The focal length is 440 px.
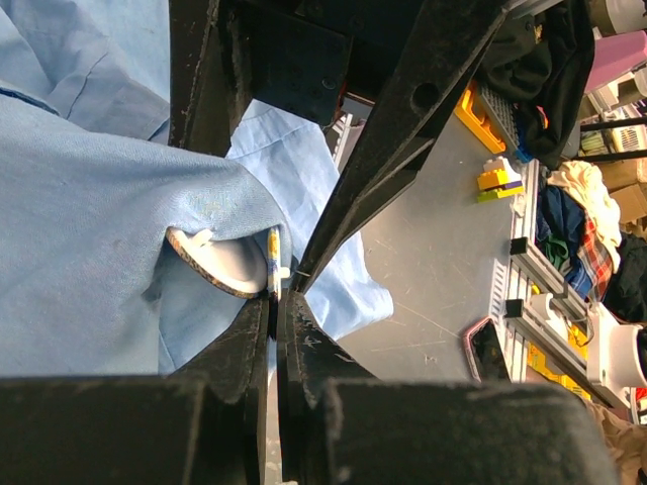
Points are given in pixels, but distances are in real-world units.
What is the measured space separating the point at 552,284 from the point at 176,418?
0.843 m

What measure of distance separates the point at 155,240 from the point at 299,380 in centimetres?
6.5

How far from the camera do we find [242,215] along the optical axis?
0.134 m

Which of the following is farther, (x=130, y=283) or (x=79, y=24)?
(x=79, y=24)

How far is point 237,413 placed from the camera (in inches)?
1.70

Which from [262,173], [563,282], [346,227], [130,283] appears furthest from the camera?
[563,282]

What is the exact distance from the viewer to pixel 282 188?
0.400m

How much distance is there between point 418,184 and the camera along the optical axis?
22.80 inches

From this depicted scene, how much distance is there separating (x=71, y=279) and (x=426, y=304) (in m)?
0.470

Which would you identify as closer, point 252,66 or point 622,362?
point 252,66

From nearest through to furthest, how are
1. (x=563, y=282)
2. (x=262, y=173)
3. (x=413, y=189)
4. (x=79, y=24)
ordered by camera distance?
(x=79, y=24) < (x=262, y=173) < (x=413, y=189) < (x=563, y=282)

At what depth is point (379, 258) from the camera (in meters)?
0.499

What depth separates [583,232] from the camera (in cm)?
110.6

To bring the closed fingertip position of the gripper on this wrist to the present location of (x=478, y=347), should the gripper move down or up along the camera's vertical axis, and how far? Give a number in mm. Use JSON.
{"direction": "down", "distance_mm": 119}

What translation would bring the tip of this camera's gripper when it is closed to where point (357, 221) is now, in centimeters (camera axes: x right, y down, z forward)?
(2.8, -2.8, 1.9)

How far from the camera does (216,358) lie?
0.084 meters

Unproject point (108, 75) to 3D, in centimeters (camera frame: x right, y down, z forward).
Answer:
(-15.3, -11.9, 29.6)

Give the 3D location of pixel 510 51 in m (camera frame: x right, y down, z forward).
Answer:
(0.278, -0.288, 0.678)

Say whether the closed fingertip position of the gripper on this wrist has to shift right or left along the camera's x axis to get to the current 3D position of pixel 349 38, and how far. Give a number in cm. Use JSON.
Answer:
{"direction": "right", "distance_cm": 2.4}

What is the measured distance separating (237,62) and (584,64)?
2.489 ft

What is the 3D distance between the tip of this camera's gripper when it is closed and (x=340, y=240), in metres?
0.031

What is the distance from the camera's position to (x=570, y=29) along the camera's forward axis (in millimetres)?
722

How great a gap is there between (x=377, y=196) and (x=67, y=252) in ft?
0.366

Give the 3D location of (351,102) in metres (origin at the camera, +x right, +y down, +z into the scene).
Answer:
(0.011, -0.060, 0.189)

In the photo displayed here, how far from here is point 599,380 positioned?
0.788 meters

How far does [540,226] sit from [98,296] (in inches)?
44.52
